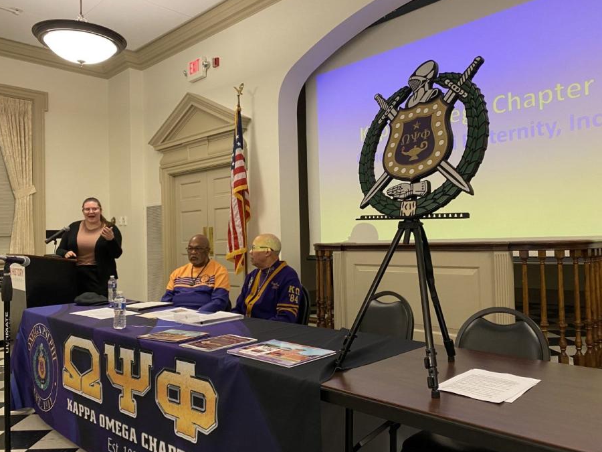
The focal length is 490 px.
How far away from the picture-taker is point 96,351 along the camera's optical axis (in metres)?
2.40

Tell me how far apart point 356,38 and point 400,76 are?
0.96 meters

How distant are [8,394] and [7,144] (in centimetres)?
455

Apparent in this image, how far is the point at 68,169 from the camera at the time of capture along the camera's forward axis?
6.17m

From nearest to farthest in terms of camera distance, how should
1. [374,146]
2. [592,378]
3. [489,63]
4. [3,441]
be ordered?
[592,378] < [374,146] < [3,441] < [489,63]

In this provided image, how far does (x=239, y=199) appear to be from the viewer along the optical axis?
15.3 feet

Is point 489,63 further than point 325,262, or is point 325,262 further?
point 489,63

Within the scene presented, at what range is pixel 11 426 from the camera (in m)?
2.96

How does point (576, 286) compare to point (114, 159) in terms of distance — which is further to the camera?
point (114, 159)

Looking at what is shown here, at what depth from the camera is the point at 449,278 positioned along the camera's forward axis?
11.2ft

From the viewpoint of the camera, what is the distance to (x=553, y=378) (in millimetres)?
1470

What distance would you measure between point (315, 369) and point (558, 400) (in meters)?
0.72

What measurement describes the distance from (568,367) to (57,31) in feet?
12.2

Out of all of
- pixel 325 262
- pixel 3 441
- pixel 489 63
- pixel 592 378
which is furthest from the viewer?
pixel 489 63

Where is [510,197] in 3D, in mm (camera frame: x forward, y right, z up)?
(4960, 2148, 287)

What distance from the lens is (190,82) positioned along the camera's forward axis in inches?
218

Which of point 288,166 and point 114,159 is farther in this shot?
point 114,159

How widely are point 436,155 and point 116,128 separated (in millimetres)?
5701

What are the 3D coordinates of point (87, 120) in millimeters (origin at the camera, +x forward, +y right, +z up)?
(6364, -2789, 1383)

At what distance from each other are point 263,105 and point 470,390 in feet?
12.6

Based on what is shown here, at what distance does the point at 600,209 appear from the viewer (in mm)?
4418

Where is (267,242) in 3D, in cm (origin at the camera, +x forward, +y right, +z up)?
(334, -23, -12)

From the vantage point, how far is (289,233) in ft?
15.3
